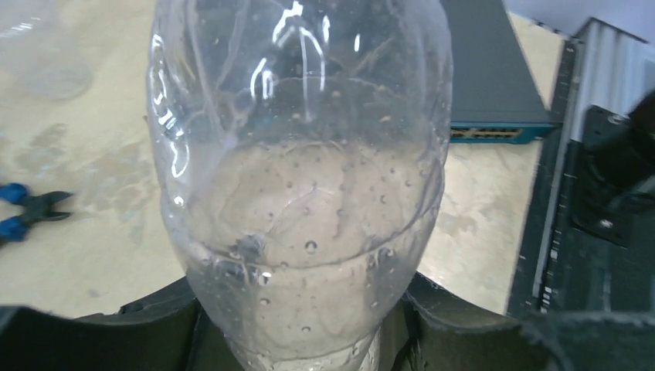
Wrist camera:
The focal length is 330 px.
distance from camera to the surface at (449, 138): 408 millimetres
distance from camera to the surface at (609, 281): 369 millimetres
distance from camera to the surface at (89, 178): 344 millimetres
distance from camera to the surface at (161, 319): 62 millimetres
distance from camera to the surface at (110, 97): 385 millimetres
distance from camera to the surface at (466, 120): 387 millimetres
